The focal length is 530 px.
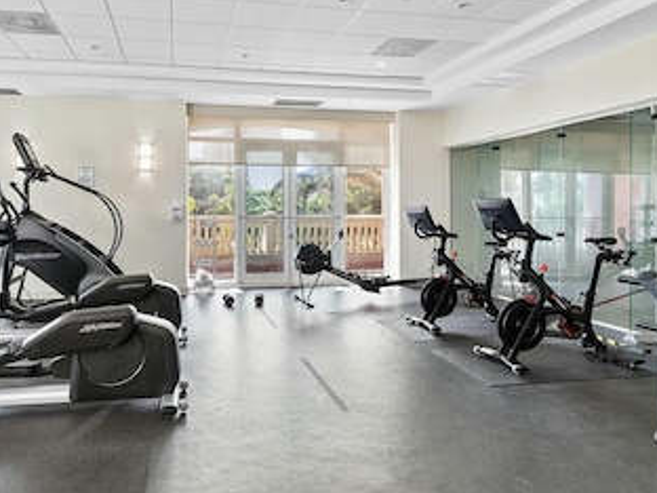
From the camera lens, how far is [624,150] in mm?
5793

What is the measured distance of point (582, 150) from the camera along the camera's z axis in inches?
249

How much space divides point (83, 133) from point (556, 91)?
610 cm

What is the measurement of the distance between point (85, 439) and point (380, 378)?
2.12 meters

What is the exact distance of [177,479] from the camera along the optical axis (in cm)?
249

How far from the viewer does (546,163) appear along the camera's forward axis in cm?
687

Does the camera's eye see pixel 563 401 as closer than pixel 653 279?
No

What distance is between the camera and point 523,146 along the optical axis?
7.28 m

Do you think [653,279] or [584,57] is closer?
[653,279]

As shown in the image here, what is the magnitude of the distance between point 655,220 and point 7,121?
7.77 metres

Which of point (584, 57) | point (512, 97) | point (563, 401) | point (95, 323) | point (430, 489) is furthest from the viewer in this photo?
point (512, 97)

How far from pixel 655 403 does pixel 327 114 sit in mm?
5823

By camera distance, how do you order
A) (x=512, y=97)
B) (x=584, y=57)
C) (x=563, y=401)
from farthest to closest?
(x=512, y=97), (x=584, y=57), (x=563, y=401)

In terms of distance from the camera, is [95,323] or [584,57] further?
[584,57]

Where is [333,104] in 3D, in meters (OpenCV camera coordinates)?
(0.03, -2.16, 7.92)

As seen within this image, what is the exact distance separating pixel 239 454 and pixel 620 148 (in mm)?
5046

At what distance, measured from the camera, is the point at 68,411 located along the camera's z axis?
3162 millimetres

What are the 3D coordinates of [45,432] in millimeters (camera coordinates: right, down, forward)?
(-1589, 1028, 2868)

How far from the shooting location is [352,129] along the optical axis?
8.46 meters

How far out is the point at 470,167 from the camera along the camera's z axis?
8586 millimetres

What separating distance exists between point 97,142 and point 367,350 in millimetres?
4891

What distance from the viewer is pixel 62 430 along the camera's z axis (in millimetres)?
2902

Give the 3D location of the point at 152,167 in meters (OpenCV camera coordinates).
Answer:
(-2.59, -1.16, 7.38)
